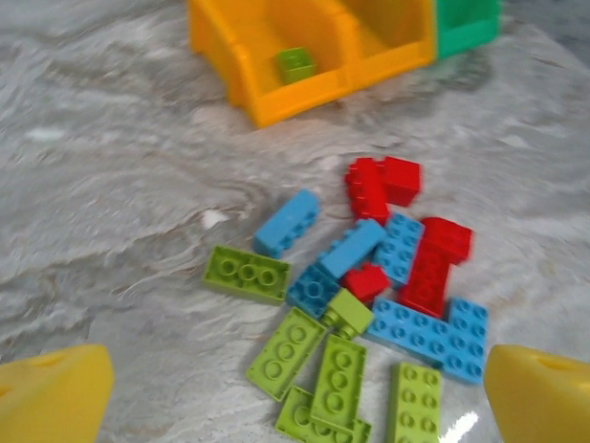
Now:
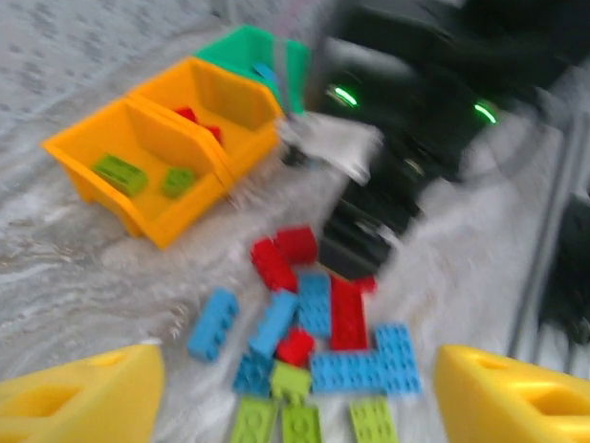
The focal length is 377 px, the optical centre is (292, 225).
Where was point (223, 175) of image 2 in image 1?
[346, 77]
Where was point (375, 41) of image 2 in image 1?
moved
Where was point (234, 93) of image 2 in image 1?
out of view
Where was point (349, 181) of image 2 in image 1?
moved
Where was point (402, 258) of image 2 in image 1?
[502, 244]
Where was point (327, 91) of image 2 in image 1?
moved
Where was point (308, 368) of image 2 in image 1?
[370, 308]
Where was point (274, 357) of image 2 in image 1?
[339, 282]
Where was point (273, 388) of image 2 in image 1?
[326, 311]
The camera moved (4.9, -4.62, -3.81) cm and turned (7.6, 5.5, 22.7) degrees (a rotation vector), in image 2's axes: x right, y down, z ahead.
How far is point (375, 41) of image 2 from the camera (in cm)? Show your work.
Match in image 1: it moved, so can't triangulate
Depth by eye ≈ 19.0 cm
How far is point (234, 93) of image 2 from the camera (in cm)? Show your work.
Match in image 1: out of view, so can't triangulate
Depth by eye ≈ 51.9 cm
